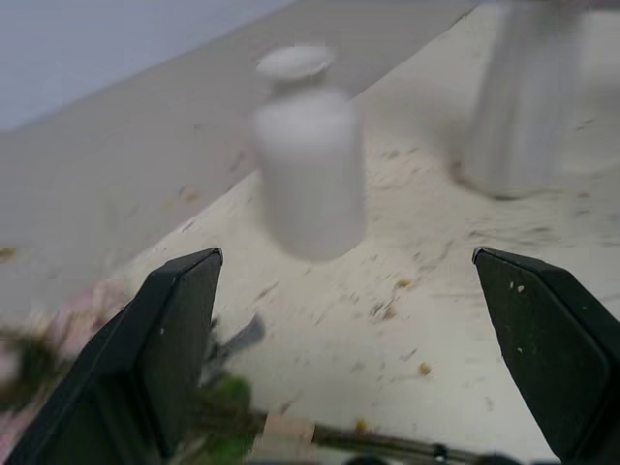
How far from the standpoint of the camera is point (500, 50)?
25.6cm

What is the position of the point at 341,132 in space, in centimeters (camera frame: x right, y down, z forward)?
(1.8, -6.0, 22.0)

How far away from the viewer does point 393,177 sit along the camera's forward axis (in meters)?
0.34

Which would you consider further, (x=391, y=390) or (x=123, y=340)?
(x=391, y=390)

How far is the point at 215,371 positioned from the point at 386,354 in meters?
0.10

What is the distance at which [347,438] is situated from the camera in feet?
0.63

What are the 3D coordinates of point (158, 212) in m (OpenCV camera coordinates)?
(-0.139, -0.021, 0.345)

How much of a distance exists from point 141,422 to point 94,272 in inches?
10.84

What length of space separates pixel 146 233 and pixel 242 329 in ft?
0.46

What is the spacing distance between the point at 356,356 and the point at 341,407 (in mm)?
31

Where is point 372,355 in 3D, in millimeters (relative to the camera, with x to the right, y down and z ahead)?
(36, 71, 224)

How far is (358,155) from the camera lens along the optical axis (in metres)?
0.24

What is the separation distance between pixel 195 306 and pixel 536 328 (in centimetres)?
7.2

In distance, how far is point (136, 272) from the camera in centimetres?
29.4

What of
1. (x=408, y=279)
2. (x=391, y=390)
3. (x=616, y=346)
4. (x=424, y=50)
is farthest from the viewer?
(x=424, y=50)

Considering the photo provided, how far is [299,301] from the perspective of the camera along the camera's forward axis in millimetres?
258

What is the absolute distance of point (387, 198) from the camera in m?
0.32

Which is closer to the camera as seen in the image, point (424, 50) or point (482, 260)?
point (482, 260)

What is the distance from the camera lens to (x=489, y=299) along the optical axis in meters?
0.10

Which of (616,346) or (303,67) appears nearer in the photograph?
(616,346)

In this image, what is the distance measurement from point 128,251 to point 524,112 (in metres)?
0.32

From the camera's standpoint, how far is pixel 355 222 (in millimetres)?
270

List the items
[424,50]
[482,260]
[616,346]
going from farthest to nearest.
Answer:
1. [424,50]
2. [482,260]
3. [616,346]
